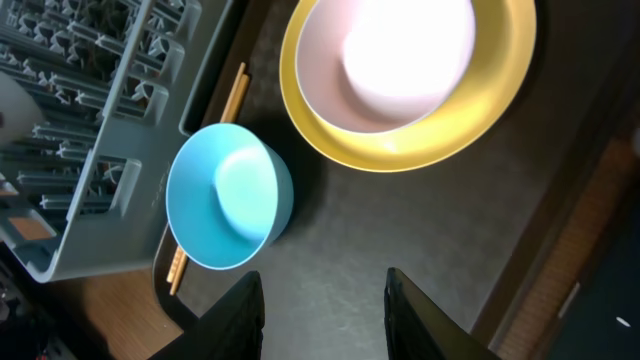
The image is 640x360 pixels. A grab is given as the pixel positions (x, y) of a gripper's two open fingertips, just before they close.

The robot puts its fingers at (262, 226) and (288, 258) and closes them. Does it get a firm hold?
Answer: Yes

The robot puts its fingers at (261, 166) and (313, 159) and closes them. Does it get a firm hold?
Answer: Yes

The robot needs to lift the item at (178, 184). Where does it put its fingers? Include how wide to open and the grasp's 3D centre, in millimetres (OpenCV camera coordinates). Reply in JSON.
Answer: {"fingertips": [[238, 220], [239, 290]], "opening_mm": 61, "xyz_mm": [-69, 68, 287]}

